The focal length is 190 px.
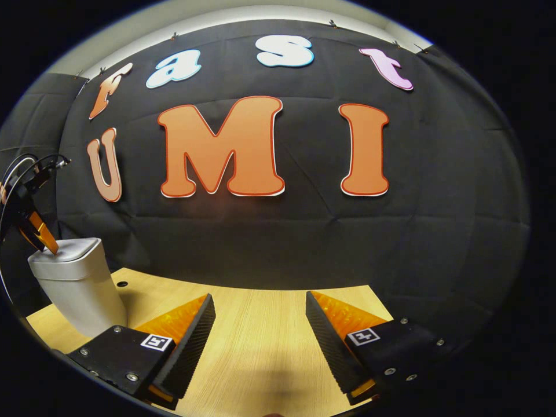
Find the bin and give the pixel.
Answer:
(78, 284)

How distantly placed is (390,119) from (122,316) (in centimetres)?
101.3

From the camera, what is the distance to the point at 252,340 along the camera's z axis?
348 mm

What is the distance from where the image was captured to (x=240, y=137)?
0.44m

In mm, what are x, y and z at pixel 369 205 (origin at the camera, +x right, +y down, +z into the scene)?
(264, -12, 489)

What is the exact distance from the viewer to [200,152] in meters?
0.45

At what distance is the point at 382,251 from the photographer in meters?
0.53

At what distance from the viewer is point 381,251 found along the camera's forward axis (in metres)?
0.53

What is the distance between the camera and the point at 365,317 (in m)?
0.09

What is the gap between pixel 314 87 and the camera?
1.358ft

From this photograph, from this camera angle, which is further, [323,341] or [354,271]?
[354,271]

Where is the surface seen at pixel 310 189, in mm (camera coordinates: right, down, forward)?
(86, -57, 476)

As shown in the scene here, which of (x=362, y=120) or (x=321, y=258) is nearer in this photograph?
(x=362, y=120)

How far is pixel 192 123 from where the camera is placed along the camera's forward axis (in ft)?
1.40

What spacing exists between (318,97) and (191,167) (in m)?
0.42

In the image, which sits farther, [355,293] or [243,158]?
[355,293]

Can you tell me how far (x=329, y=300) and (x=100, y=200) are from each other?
0.83m

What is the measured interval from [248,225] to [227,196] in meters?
0.11
